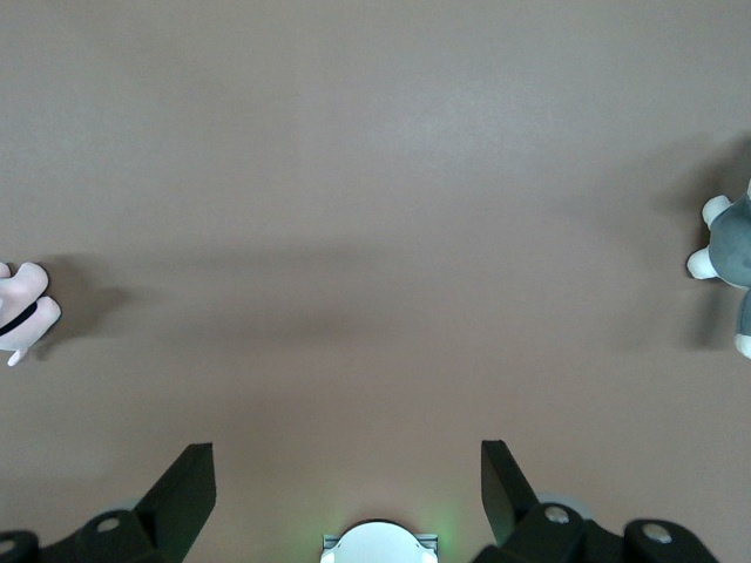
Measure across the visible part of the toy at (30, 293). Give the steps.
Actual size ~ 11.3 cm
Edge pixels: (30, 263), (30, 345)
Apparent size = 345 - 263 = 82 px
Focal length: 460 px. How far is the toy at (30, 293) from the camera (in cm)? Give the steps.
Distance from the camera = focal length * actual size / apparent size = 460 * 11.3 / 82 = 63.4 cm
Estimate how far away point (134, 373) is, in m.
0.670
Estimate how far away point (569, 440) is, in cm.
68.1
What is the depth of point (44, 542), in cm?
74.2
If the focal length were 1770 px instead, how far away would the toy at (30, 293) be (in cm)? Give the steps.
Distance from the camera = focal length * actual size / apparent size = 1770 * 11.3 / 82 = 243.9 cm
